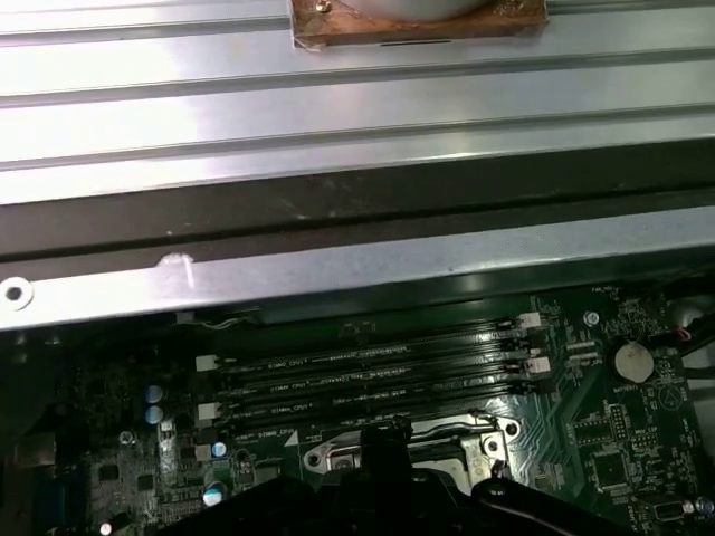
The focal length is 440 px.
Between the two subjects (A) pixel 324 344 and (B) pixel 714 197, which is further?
(A) pixel 324 344

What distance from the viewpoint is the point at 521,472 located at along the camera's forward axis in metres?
0.209

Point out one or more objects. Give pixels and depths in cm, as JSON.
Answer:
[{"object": "metal slats", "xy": [359, 112], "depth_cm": 25.8}]

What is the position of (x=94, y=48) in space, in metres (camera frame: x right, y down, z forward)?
(-0.152, -0.131, 0.254)

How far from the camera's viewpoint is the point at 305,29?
0.260 meters

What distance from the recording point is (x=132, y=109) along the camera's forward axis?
0.243 m

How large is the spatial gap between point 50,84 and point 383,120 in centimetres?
18.8

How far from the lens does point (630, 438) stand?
216 millimetres

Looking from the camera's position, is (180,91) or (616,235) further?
(180,91)

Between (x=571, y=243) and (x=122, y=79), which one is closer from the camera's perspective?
(x=571, y=243)

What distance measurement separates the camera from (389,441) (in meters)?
0.127

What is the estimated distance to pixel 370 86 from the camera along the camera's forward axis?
0.870 ft

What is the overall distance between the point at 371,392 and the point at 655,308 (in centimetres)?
15.6

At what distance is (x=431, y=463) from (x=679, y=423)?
0.426ft

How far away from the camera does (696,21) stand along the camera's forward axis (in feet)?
0.956

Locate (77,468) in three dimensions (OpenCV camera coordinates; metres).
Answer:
(-0.125, 0.087, 0.196)

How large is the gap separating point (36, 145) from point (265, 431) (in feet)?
0.640

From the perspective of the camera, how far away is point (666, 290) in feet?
0.813
